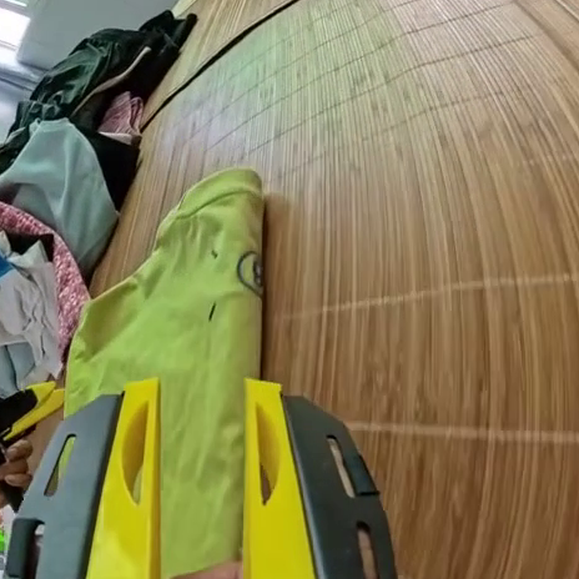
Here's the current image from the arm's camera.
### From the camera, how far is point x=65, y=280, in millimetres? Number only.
538

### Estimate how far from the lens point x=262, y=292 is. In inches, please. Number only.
10.8

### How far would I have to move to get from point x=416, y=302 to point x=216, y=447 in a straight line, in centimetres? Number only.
15.8

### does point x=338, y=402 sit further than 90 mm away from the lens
yes

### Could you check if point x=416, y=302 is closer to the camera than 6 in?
no

